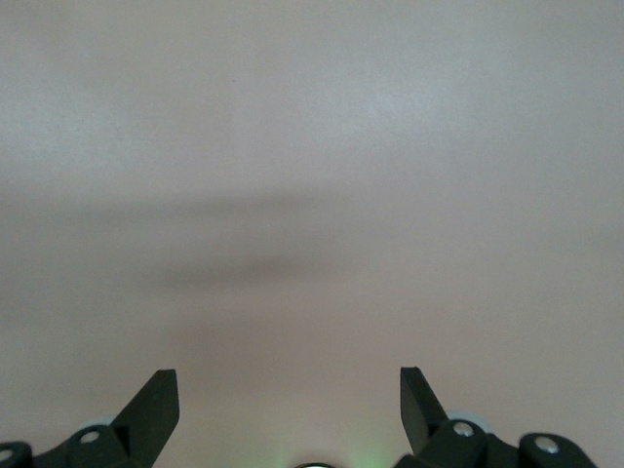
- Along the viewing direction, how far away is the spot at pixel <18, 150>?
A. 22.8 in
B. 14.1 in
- A
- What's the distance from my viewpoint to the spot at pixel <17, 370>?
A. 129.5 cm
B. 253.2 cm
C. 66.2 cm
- C
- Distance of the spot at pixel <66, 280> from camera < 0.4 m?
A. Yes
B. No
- B
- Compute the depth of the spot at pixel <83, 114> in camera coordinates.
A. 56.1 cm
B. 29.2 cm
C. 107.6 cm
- A
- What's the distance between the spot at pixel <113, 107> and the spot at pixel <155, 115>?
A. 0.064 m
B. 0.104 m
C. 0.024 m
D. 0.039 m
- A
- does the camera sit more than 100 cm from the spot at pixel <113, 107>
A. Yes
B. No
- B
